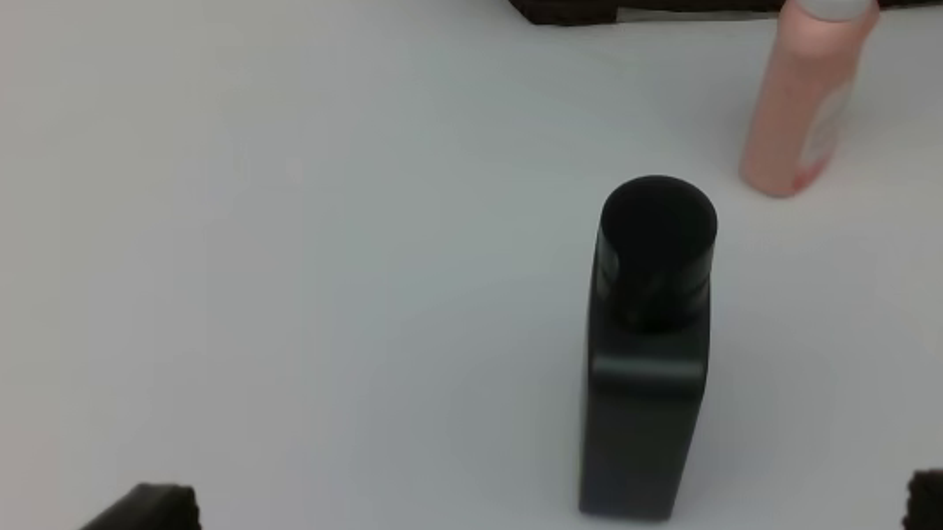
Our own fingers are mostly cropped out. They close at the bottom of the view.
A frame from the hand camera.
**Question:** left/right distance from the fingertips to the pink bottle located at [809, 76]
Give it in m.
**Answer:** 0.106 meters to the right

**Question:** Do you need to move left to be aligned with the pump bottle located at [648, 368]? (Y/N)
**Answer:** N

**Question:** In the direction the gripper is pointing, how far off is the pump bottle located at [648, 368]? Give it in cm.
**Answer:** 15.4 centimeters

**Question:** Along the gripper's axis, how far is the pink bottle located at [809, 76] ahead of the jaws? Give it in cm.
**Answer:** 29.3 centimeters

